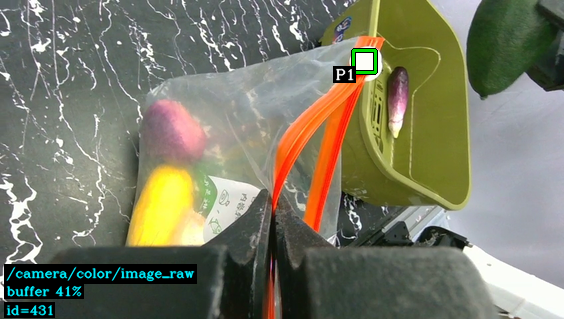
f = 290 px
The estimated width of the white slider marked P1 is 1.5cm.
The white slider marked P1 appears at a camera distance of 13.7cm.
